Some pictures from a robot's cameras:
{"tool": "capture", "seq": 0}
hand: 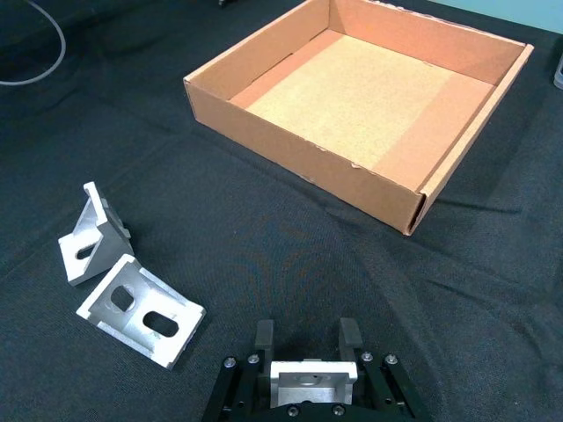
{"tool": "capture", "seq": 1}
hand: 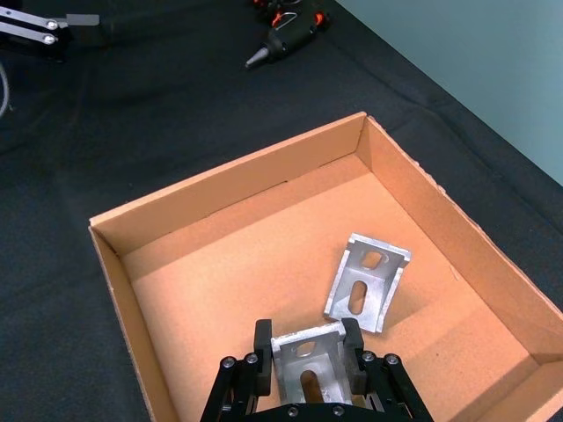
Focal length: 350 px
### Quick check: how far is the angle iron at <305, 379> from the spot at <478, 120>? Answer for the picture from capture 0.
approximately 7.9 inches

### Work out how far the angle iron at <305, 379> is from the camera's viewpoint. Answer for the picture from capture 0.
approximately 5.1 inches

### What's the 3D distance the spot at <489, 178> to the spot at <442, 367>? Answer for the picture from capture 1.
approximately 6.3 inches

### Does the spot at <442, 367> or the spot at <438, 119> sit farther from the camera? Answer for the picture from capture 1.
the spot at <438, 119>

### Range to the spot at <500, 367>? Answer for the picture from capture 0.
approximately 7.1 inches

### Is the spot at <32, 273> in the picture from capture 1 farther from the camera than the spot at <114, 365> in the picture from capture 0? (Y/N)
Y

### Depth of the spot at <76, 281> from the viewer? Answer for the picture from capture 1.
approximately 8.7 inches

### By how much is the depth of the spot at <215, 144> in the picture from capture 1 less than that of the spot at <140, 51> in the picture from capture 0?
3.2 inches

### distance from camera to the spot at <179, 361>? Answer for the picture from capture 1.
approximately 7.7 inches

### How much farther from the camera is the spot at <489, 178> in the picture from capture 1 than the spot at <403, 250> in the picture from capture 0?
2.3 inches

